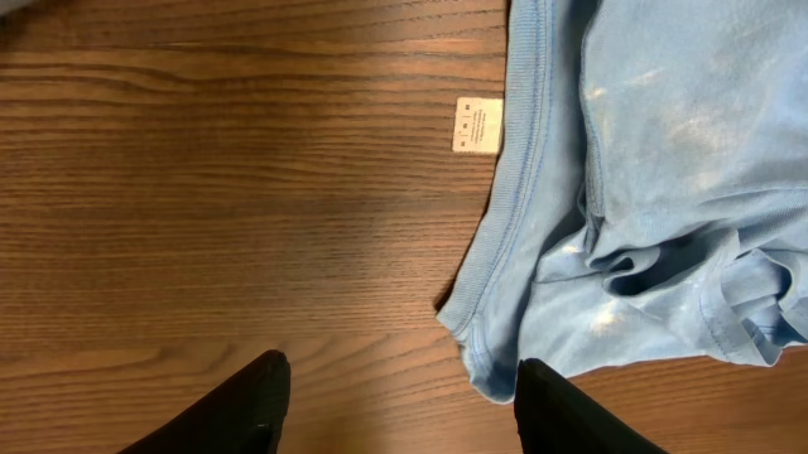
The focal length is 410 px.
gripper approach offset of the blue cloth at (635, 264): 13 centimeters
the blue cloth at (635, 264) side relative to gripper (left/right): right
